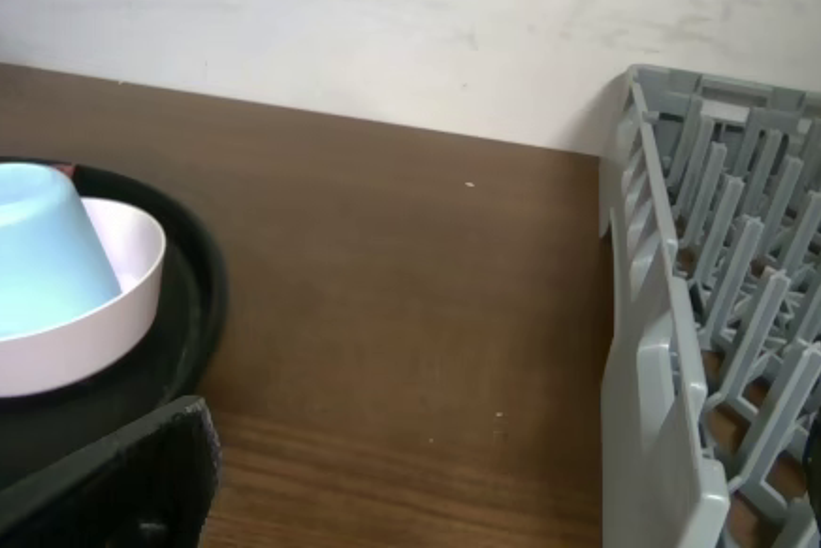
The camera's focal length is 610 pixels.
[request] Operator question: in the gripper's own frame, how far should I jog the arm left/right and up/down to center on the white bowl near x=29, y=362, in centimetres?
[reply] You'd move 20.6cm left and 9.9cm down.
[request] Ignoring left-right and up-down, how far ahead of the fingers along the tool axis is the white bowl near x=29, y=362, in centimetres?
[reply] That'd be 13.7cm.
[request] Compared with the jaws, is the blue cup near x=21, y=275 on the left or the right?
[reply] The blue cup near x=21, y=275? left.
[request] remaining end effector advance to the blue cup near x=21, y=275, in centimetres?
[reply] I'd say 15.0cm.
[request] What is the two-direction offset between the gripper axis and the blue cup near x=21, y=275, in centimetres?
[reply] You'd move 20.7cm left and 6.3cm down.
